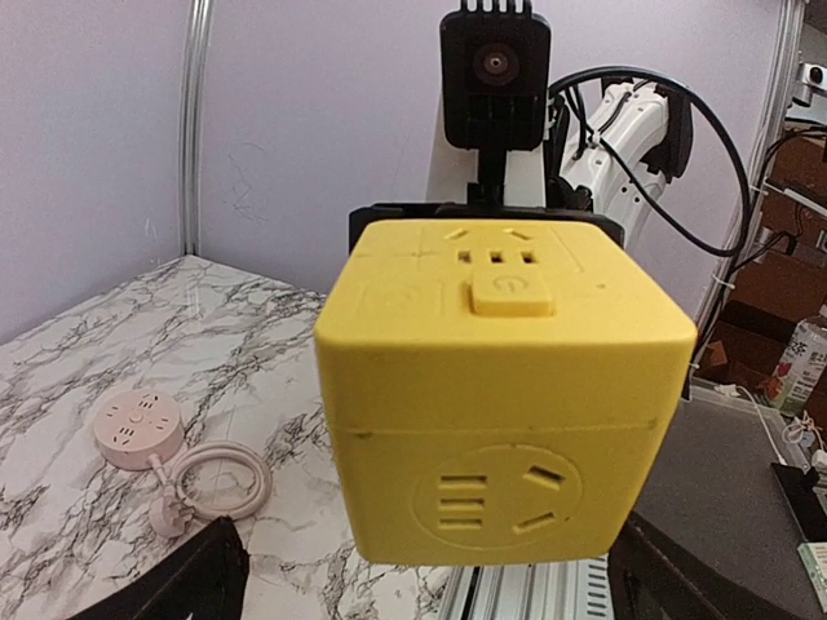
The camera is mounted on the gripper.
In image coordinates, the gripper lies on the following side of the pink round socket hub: right.
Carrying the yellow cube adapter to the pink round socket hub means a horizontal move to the left in the frame.
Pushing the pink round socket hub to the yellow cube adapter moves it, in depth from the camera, closer
